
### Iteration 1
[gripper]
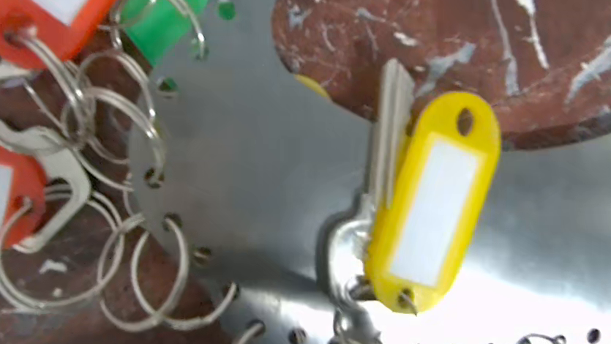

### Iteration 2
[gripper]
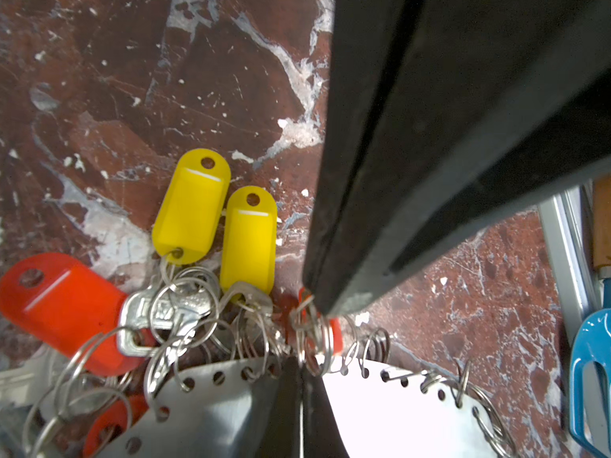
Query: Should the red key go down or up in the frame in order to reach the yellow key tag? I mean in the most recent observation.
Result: up
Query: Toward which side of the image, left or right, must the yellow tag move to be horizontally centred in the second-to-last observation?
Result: left
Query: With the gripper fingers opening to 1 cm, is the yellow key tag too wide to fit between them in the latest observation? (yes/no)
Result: yes
